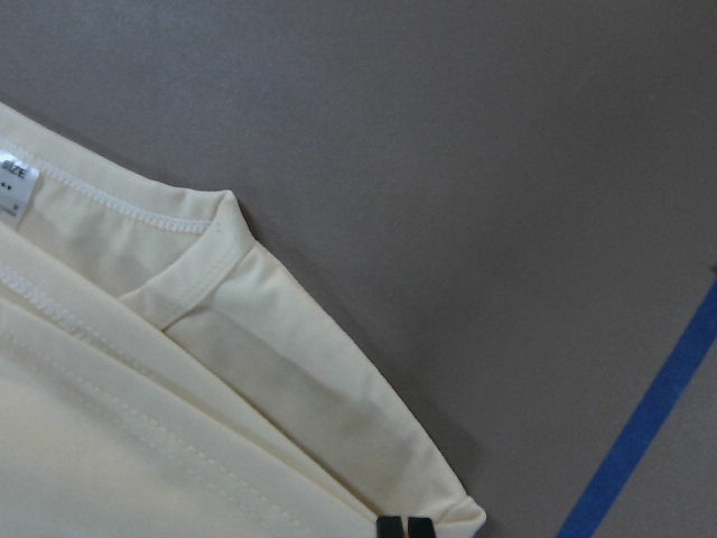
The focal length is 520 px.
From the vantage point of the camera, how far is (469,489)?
18.3 centimetres

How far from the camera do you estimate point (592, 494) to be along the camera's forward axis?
0.591 ft

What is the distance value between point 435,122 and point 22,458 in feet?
0.621

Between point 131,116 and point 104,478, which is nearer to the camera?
point 104,478

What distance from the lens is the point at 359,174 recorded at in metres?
0.194

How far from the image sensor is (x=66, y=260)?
0.650ft

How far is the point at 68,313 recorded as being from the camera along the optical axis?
0.184 meters

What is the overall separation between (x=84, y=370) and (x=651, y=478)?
20.1 cm

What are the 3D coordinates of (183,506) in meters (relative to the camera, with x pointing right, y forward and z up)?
(-0.060, 0.177, -0.081)

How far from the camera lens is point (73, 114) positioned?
0.203 m

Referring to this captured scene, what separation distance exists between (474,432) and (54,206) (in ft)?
0.587

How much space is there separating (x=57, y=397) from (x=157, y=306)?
0.152 feet

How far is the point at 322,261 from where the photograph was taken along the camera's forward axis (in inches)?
7.58

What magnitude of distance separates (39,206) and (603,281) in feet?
0.698

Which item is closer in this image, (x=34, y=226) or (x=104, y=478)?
(x=104, y=478)

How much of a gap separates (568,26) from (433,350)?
0.129m

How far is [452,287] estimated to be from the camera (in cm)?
18.8

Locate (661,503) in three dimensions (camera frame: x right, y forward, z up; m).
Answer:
(0.104, 0.178, -0.082)

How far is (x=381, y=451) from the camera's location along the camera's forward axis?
0.603 feet

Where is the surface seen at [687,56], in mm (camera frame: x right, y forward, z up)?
(119, 187, 77)
